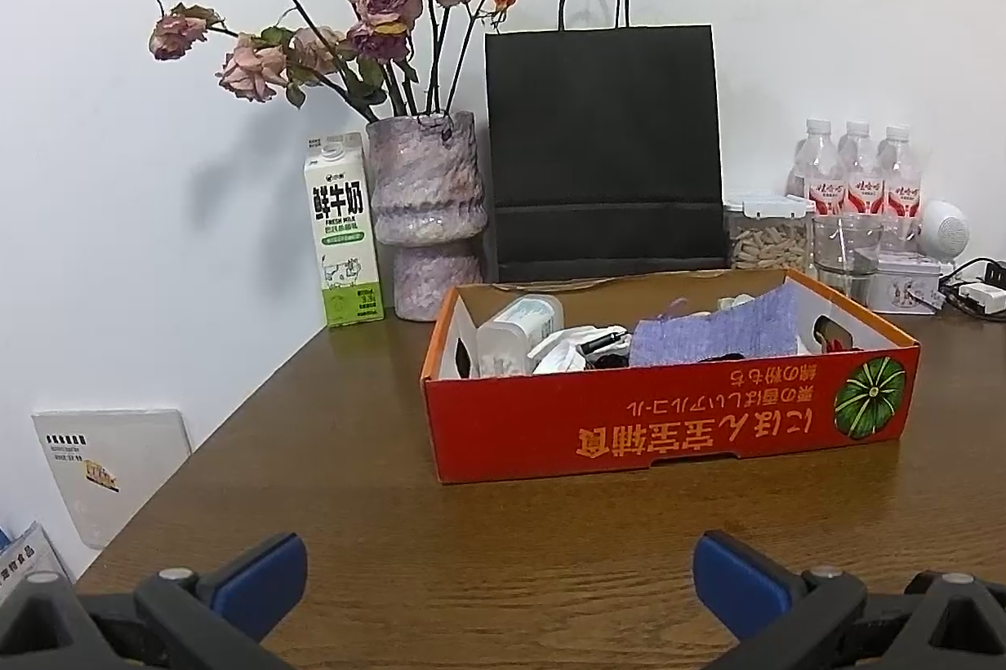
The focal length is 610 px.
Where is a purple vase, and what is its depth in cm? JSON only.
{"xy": [427, 195], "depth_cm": 64.2}
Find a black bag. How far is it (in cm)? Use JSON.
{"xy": [604, 125], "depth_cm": 61.0}
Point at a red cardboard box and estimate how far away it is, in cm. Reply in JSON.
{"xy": [840, 394], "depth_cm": 34.4}
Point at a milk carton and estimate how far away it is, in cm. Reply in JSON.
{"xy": [332, 173], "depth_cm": 67.0}
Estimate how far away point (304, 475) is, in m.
0.405
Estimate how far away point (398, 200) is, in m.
0.650
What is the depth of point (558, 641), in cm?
25.0
